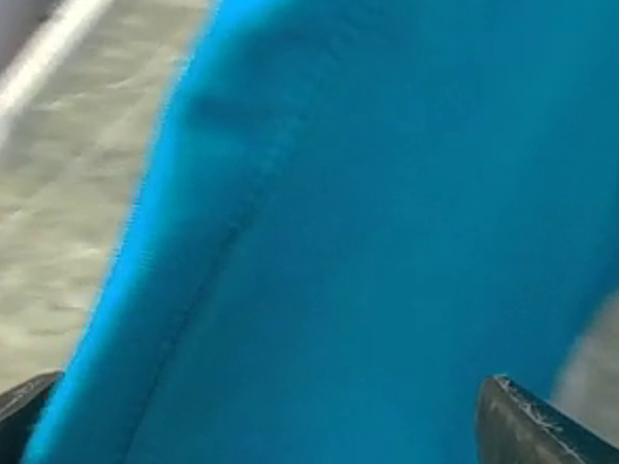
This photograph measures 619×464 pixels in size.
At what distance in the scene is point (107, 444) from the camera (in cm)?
11.4

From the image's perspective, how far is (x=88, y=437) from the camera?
113mm

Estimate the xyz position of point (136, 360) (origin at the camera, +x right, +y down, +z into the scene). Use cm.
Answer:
(-2.4, 1.8, 11.4)

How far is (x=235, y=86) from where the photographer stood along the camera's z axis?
122 mm

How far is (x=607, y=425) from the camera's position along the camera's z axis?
0.458 metres

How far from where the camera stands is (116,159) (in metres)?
0.616

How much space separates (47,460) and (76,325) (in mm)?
455

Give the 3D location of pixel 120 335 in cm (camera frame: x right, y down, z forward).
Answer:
(-2.6, 1.4, 11.3)

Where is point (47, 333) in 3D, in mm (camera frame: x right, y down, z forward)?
(-178, 69, 551)

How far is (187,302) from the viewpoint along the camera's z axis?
0.381ft

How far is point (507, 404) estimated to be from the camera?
5.01 inches

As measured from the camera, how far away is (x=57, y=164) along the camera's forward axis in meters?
0.624

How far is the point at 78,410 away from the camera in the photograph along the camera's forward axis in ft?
0.368
